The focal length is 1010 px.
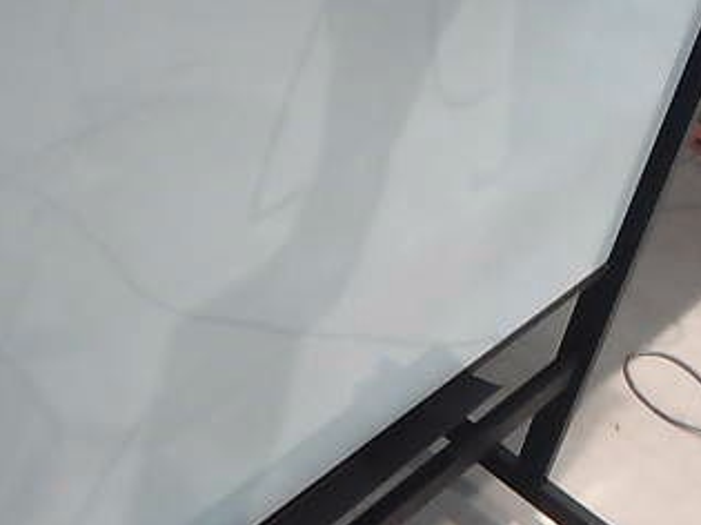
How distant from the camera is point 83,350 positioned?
470 mm

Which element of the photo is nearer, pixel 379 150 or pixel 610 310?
pixel 379 150

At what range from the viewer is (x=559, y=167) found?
0.79m

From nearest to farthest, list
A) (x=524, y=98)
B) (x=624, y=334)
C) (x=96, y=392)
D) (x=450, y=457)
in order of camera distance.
(x=96, y=392)
(x=524, y=98)
(x=450, y=457)
(x=624, y=334)

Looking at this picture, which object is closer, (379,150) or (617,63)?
(379,150)

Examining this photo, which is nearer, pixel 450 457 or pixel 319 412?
pixel 319 412

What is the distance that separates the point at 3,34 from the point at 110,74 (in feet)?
0.17

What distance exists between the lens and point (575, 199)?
2.806 ft

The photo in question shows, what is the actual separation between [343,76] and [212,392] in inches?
7.61

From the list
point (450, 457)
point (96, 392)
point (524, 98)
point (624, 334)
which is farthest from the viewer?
point (624, 334)

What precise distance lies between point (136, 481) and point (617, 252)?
643 millimetres

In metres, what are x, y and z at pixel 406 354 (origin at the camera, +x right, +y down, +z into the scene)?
(0.042, 0.070, 0.757)

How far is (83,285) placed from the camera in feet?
1.47

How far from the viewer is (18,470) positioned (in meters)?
0.48

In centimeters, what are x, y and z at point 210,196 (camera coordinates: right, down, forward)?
(-6.7, -3.1, 48.4)

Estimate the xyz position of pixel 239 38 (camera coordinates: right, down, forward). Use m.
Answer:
(-0.048, -0.097, 0.444)

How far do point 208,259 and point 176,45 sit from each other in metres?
0.12

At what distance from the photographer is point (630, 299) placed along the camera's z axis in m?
1.88

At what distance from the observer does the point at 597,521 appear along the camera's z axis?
1.35m

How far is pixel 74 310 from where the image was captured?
1.476ft

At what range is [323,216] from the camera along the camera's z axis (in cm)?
56.8

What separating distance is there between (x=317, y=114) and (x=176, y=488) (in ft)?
0.80

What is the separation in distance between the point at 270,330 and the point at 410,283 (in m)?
0.14
